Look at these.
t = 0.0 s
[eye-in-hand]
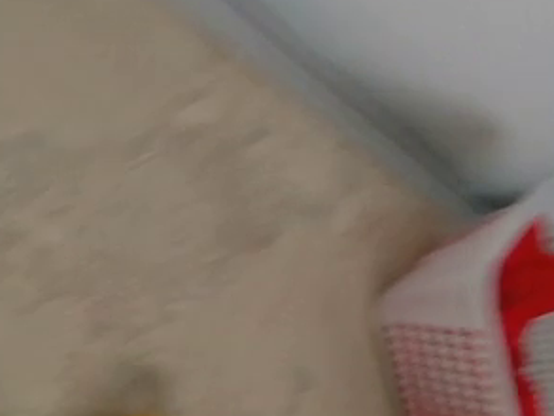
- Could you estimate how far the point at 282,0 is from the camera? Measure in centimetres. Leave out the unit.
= 59.3
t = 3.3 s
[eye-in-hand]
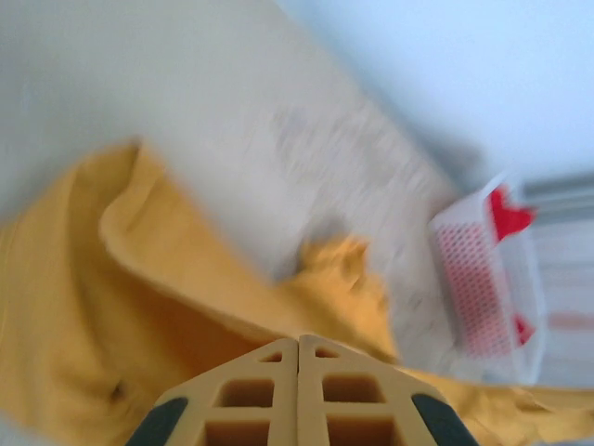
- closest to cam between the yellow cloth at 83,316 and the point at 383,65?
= yellow cloth at 83,316
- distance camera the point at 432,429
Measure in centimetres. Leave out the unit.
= 5.4
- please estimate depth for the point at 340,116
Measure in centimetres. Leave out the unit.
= 48.2
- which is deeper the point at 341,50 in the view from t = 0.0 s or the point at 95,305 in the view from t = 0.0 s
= point at 341,50 in the view from t = 0.0 s
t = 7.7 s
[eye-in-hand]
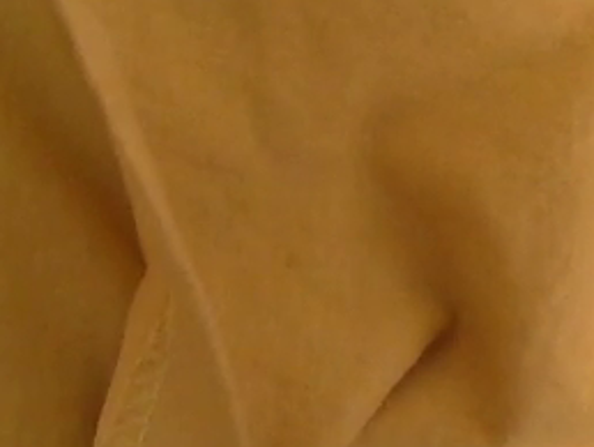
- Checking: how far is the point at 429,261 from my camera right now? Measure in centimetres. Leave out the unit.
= 11.5
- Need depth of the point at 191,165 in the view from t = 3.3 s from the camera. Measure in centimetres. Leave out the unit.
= 30.3
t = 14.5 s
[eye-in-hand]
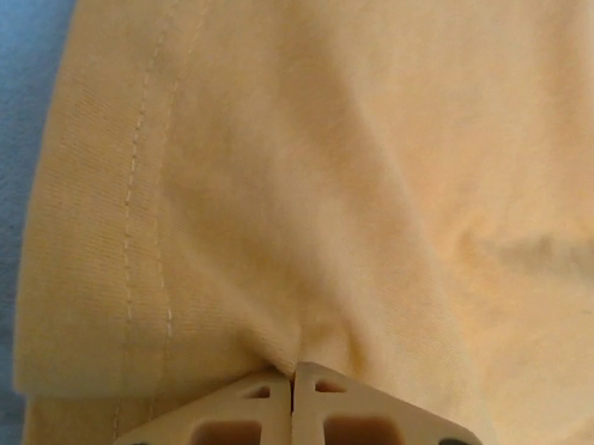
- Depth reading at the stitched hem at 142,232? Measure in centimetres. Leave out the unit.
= 8.5
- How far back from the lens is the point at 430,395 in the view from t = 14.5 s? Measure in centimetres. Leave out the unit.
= 12.9
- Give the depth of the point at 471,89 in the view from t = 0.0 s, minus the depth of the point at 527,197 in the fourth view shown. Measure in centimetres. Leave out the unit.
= 55.1
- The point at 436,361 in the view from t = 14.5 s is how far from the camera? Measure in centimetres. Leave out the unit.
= 12.8
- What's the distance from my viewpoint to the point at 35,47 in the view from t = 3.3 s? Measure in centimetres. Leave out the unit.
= 23.0
